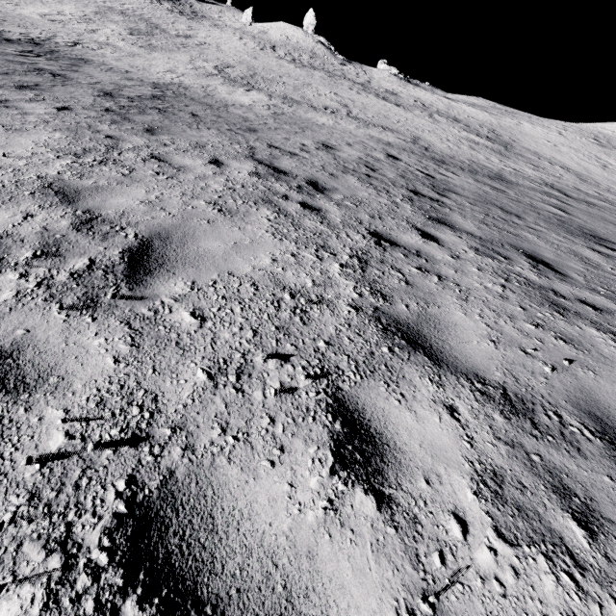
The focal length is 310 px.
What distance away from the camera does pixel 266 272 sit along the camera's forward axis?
3000 millimetres

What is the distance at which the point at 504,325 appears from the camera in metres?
3.07

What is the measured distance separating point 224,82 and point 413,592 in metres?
26.2

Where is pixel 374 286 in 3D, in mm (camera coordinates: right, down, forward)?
(694, -225, 3193)

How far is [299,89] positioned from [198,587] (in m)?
29.6

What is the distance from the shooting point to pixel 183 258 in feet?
9.61

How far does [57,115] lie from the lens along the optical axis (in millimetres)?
6285

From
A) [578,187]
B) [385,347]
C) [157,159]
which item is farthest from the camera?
[578,187]

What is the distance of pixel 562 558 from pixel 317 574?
3.94 feet

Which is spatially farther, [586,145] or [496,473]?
[586,145]

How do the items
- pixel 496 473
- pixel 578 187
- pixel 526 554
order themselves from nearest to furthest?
pixel 526 554
pixel 496 473
pixel 578 187

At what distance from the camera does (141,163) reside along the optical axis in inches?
195

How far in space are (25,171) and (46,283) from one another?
2.60 m

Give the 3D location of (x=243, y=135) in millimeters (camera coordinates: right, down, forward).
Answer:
(-1905, -5066, 9031)

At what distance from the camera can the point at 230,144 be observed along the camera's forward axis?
7531 millimetres

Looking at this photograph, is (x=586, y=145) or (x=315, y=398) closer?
(x=315, y=398)

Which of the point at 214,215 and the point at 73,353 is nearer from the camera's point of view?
the point at 73,353

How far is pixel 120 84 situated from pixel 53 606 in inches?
626

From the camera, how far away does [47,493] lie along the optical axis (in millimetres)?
1305

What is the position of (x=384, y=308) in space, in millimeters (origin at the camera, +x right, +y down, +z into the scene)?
(720, 5, 2898)

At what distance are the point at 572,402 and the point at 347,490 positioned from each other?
1.99m

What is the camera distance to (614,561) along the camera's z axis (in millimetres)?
1499

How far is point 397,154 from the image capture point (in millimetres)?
13156
